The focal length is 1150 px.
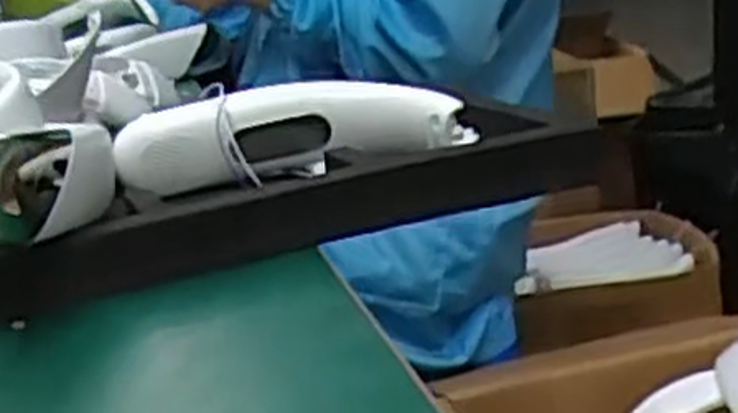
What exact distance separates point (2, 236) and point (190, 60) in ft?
2.548

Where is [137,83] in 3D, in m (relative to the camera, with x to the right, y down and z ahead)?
(-0.175, -0.094, 0.861)

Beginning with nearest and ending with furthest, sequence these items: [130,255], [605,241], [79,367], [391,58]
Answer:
[79,367], [130,255], [391,58], [605,241]

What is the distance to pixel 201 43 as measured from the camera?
123.8 cm

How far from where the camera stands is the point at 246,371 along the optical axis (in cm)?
42.7

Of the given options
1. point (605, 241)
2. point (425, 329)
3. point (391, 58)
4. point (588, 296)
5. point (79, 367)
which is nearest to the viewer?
point (79, 367)

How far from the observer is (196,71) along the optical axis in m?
1.268

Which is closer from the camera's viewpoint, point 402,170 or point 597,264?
point 402,170

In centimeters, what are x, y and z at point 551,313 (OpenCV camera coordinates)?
(26.7, 16.0, 176.9)

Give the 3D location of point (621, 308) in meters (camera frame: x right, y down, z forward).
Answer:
(0.374, 0.154, 1.800)

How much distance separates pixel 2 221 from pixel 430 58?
684 millimetres

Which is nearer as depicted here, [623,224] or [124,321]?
[124,321]

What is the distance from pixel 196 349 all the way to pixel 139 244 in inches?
3.97

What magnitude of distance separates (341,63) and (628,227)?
3.481 ft

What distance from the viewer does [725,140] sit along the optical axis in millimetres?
2146

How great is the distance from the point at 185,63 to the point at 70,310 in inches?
29.86

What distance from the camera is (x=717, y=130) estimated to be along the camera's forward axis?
2.142 metres

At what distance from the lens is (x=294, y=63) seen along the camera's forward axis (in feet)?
3.827

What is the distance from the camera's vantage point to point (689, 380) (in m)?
1.111

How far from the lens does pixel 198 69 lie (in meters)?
1.275

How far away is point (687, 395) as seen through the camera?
1103 millimetres

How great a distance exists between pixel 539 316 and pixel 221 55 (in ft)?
2.337

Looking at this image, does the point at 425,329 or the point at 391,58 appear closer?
the point at 391,58
